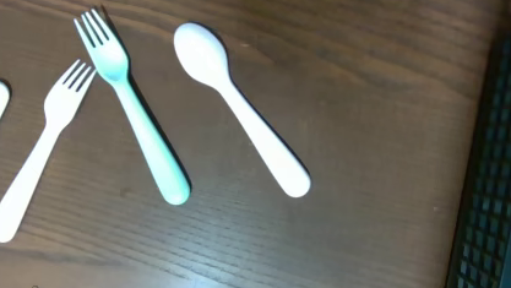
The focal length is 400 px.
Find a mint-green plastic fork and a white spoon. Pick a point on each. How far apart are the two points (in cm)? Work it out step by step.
Mint-green plastic fork: pixel (99, 39), depth ~ 30.7 cm
White spoon: pixel (201, 50), depth ~ 30.5 cm
Gap across the image ~ 8.0 cm
Depth gap = 30.7 - 30.5 = 0.2 cm
Straight-line distance = sqrt(gap across the image**2 + depth gap**2) = sqrt(8.0**2 + 0.2**2) = 8.0 cm
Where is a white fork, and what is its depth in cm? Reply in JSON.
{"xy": [68, 92], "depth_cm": 31.1}
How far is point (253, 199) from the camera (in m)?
0.314
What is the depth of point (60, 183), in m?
0.320
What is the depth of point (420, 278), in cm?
31.3
